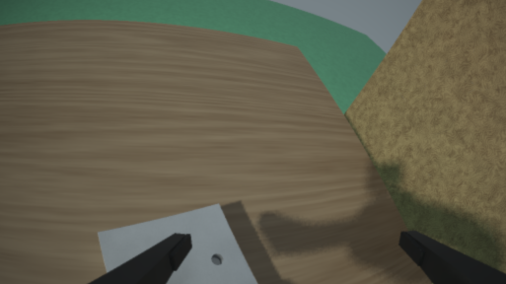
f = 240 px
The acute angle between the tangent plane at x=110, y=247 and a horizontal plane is 0°.
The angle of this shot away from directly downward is 45°.
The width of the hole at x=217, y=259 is 0.8 centimeters.
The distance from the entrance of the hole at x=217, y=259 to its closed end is 1.1 centimeters.
